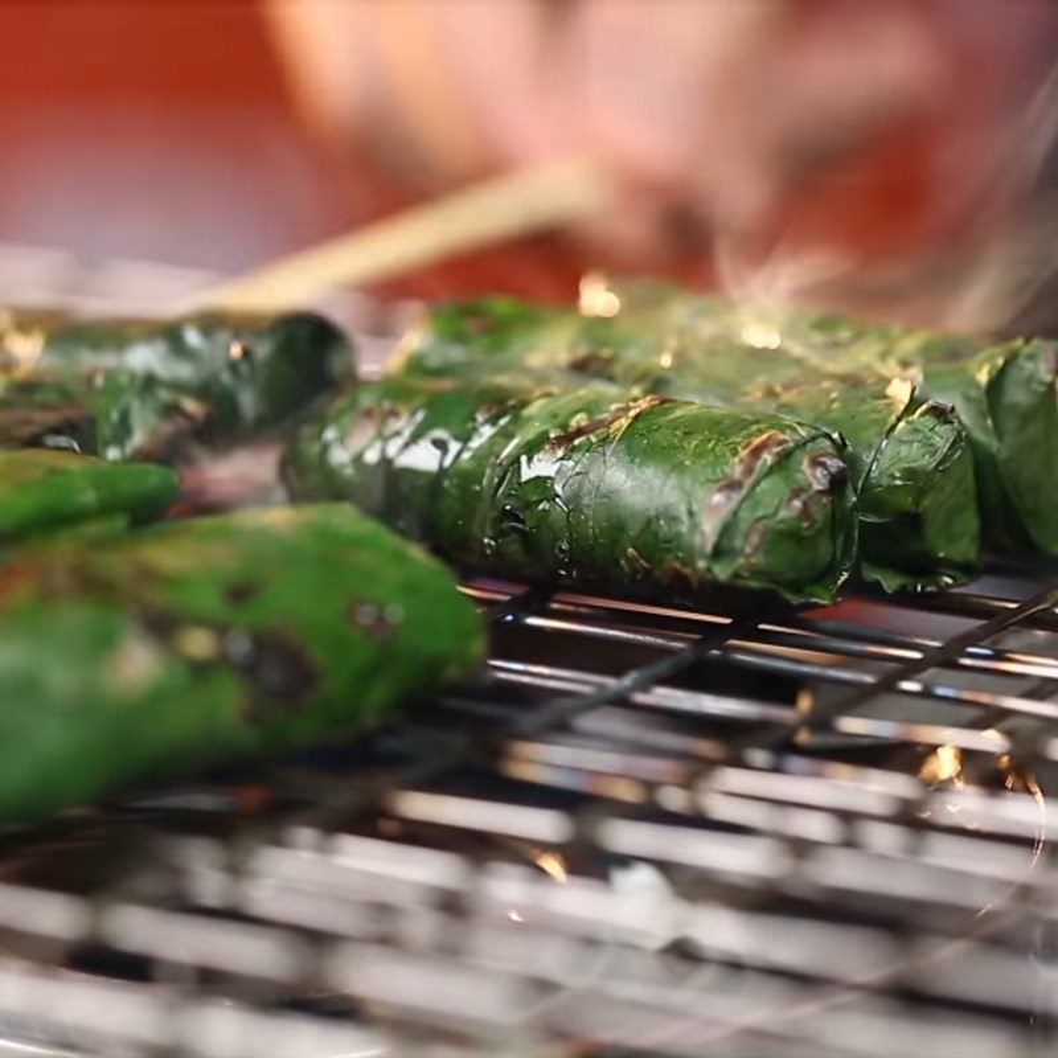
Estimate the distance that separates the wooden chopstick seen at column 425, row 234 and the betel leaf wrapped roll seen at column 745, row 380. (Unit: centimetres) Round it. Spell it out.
fourteen centimetres

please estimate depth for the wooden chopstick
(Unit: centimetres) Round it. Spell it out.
forty-one centimetres

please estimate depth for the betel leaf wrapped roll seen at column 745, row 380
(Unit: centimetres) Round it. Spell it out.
twenty-nine centimetres

